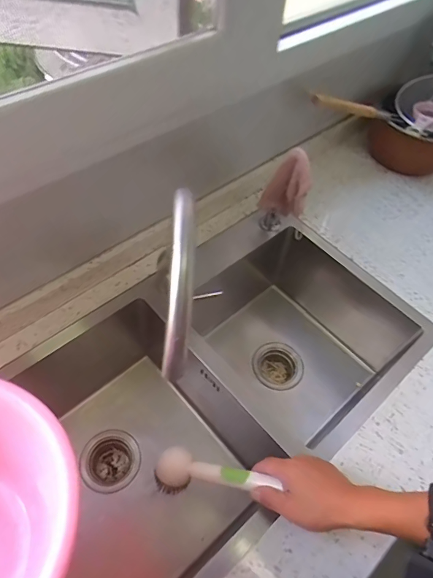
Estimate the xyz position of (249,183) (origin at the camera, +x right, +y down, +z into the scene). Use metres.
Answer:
(0.073, -0.228, 0.901)

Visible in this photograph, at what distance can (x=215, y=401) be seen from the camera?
31.04 inches

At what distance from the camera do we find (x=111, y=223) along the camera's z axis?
29.05 inches

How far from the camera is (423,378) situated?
68.8 cm

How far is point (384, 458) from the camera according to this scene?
2.000 ft

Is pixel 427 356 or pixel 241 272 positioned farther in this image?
pixel 241 272

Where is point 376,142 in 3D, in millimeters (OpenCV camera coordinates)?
(393, -359, 1018)

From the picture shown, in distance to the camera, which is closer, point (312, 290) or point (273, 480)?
point (273, 480)

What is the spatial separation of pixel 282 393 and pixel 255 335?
37.0 centimetres

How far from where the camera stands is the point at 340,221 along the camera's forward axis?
2.837 ft

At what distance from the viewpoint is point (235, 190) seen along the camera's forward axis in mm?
905

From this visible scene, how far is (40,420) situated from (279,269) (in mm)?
703

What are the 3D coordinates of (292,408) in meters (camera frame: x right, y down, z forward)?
(0.160, 0.249, 0.868)

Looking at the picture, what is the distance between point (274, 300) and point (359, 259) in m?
0.293

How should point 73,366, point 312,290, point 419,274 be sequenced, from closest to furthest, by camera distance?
point 419,274, point 312,290, point 73,366

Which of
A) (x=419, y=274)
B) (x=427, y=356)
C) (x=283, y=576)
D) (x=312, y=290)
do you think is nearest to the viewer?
(x=283, y=576)

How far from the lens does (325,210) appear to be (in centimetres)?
87.9

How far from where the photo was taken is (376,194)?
2.965ft

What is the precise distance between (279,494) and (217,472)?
0.331 ft

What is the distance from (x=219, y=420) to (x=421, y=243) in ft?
1.797

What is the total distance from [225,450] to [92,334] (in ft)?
2.377

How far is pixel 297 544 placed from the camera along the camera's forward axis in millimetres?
539

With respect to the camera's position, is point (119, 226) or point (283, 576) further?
point (119, 226)
